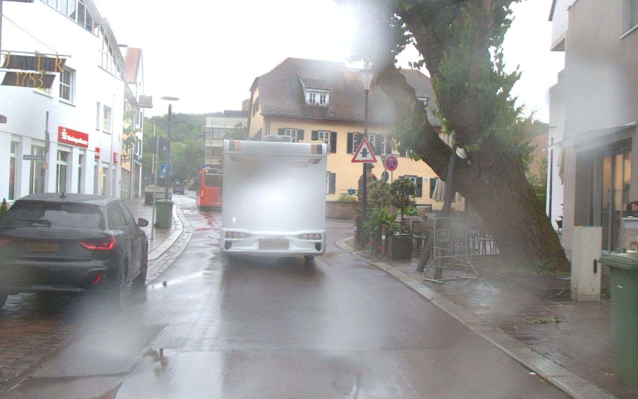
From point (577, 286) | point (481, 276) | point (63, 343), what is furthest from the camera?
point (481, 276)

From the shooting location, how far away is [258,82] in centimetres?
5009

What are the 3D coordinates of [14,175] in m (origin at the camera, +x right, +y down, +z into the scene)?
(-12.23, -0.90, 25.03)

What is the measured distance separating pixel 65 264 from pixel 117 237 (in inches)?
26.3

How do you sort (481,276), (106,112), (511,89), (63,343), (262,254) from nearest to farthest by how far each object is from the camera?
1. (63,343)
2. (511,89)
3. (481,276)
4. (262,254)
5. (106,112)

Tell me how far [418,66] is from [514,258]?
3931 millimetres

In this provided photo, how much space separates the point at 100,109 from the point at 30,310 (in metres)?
33.8

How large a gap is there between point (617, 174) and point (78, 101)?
23931mm

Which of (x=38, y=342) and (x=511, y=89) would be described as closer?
(x=38, y=342)

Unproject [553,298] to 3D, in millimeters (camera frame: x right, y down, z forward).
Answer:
(3638, 1462, 9395)

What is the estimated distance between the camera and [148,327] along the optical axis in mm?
7305

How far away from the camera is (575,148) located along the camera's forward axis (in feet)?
59.1

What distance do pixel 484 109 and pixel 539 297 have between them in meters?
3.23

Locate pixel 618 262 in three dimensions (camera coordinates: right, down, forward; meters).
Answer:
(2.58, 0.51, 5.20)

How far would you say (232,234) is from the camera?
41.2ft

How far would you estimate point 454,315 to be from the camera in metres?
8.22

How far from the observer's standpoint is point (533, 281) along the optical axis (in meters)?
10.3

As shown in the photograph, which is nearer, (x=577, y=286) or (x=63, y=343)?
(x=63, y=343)

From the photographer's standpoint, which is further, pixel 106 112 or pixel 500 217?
pixel 106 112

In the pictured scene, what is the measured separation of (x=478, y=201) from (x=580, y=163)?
302 inches

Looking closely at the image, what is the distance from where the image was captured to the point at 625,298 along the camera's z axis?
5.16 m

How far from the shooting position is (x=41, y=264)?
25.0ft

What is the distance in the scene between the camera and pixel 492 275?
11.6 m
